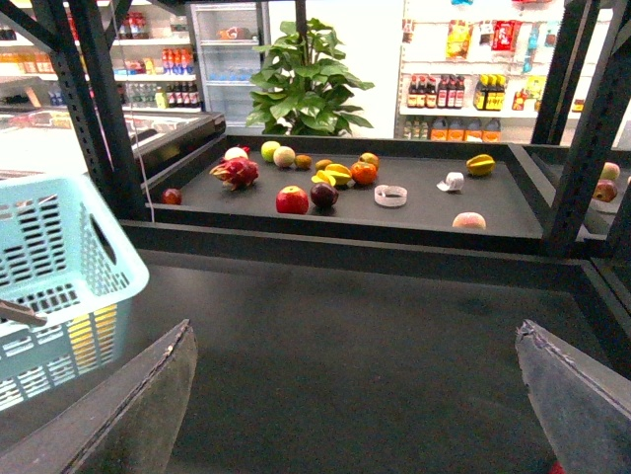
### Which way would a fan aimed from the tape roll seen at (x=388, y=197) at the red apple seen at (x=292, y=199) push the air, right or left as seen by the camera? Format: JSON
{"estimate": "left"}

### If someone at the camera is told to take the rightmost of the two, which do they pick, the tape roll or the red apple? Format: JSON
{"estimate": "the tape roll"}

